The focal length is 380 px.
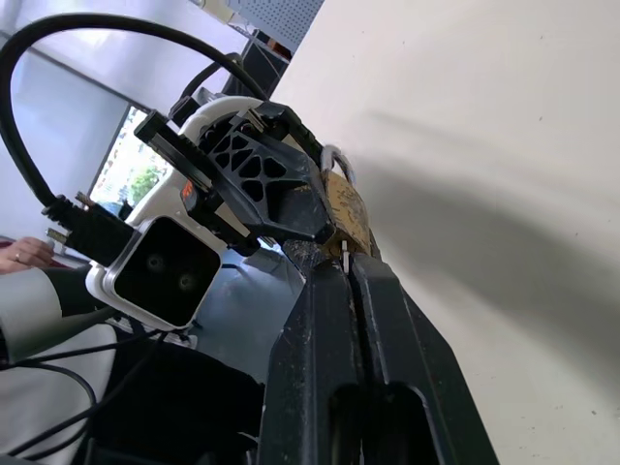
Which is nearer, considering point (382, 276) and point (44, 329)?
point (382, 276)

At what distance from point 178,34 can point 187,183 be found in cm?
7.0

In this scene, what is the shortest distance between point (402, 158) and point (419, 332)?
0.740ft

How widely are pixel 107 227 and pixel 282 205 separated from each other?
91mm

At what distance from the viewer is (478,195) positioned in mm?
206

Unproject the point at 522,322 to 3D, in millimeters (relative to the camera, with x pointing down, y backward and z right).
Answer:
(38, -159, 91)

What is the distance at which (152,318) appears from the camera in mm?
163

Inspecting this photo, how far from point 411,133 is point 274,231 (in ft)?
0.672

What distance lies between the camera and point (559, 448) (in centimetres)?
13.5

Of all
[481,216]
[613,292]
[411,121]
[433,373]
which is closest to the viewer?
[433,373]

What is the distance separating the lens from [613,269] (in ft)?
0.462

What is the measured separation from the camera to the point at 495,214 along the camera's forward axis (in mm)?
192

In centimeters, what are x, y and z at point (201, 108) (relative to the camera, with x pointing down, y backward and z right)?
(-5.4, -16.6, -4.5)

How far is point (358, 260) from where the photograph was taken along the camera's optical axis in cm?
8.6

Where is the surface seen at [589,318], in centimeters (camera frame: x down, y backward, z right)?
(3.2, -13.9, 10.5)

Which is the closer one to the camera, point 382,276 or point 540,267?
point 382,276

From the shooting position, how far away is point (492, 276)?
0.589ft

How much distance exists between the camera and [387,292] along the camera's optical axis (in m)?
0.070

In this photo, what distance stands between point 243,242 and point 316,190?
0.072 m

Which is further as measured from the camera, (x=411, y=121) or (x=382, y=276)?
(x=411, y=121)

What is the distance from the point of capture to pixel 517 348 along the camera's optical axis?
0.516 feet

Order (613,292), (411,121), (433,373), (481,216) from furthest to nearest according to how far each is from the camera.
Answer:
(411,121) > (481,216) > (613,292) > (433,373)

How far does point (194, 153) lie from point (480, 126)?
175 millimetres
